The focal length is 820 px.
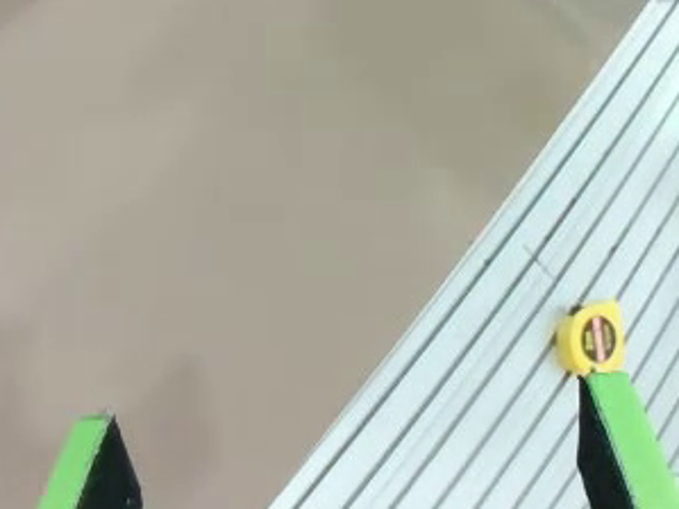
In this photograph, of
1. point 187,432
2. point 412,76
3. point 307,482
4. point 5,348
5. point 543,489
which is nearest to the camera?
point 5,348

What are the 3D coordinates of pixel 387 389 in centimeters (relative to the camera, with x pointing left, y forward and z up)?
(-3.5, 60.8, -10.1)

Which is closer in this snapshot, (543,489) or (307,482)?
(307,482)

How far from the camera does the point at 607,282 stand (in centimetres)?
70.1

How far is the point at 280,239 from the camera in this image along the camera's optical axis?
1.436 ft

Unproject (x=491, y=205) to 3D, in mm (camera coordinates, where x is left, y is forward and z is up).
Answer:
(-92, 495, 29)

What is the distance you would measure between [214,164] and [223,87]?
0.043 m

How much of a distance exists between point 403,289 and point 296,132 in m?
0.106

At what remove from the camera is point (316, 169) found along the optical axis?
45.1 cm

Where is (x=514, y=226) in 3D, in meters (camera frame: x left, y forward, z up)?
(-0.144, 0.667, 0.022)

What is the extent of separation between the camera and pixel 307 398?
43.6cm

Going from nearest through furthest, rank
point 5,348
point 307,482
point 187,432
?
1. point 5,348
2. point 187,432
3. point 307,482

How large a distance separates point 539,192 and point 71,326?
0.426m

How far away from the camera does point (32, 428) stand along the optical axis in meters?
0.377

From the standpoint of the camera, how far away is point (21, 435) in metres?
0.374

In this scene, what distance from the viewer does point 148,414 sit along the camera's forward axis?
1.315ft

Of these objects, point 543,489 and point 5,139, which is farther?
point 543,489

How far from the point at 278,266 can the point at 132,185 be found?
8.8 centimetres

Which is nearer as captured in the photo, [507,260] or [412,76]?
[412,76]

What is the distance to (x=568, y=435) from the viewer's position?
2.192 feet

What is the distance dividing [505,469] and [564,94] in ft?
0.990

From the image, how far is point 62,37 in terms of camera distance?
1.310ft

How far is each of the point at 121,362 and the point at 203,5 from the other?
19.5 centimetres
